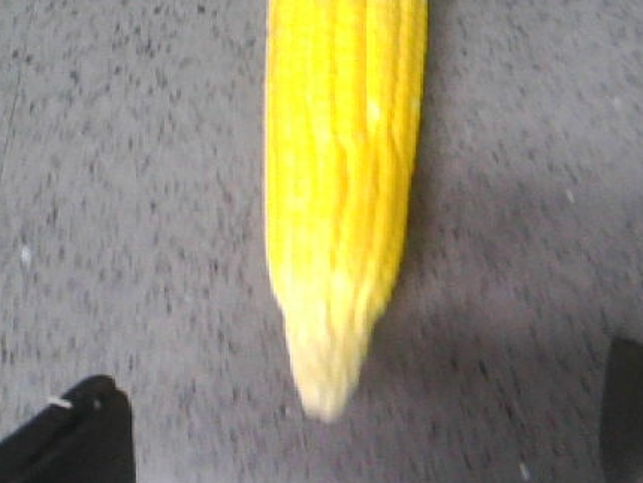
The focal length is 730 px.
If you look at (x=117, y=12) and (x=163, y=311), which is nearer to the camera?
(x=163, y=311)

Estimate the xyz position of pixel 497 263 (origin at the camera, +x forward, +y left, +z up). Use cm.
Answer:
(24.0, -5.8, -0.7)

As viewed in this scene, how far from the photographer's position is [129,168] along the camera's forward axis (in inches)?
9.95

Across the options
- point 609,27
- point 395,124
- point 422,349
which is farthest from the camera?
point 609,27

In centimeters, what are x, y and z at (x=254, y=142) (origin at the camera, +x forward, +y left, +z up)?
(25.3, 2.3, 3.4)

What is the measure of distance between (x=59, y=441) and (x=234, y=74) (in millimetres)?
185

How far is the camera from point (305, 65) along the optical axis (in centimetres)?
21.1

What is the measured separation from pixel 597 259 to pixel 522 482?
7.5 centimetres

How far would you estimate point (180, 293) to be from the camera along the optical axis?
24.3 centimetres

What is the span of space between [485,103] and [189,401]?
14.0 cm

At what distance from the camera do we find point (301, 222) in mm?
205

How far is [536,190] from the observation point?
0.245 metres

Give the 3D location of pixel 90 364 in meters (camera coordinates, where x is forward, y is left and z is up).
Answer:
(0.239, 0.073, -0.039)

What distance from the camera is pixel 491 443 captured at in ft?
0.748

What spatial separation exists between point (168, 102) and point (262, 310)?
0.080m

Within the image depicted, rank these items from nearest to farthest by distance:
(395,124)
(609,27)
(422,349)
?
(395,124) < (422,349) < (609,27)

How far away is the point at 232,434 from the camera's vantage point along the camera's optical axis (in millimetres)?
232

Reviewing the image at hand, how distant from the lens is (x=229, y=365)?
9.33 inches

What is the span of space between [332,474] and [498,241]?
9.1 centimetres

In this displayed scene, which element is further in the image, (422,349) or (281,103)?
(422,349)

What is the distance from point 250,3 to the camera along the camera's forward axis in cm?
26.5

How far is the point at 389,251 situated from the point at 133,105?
109 millimetres

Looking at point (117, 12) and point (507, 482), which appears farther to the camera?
point (117, 12)
